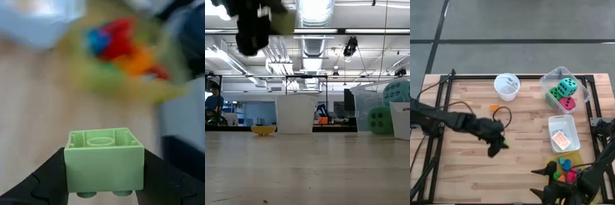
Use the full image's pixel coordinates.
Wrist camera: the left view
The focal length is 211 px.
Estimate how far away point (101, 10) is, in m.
0.463
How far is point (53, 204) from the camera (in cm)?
6.6
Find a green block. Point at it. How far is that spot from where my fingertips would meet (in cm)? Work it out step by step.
Where the fingertips would meet: pixel (101, 155), depth ~ 11.0 cm
Green block: pixel (104, 159), depth ~ 8.3 cm
Ahead = object depth - fingertip depth = 8.3 - 11.0 = -2.7 cm
Right of the fingertips ~ -0.1 cm
Down from the fingertips ~ -0.3 cm
Total distance = sqrt(ahead**2 + right**2 + down**2) = sqrt((-2.7)**2 + (-0.1)**2 + (-0.3)**2) = 2.7 cm
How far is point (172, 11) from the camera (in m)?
0.508
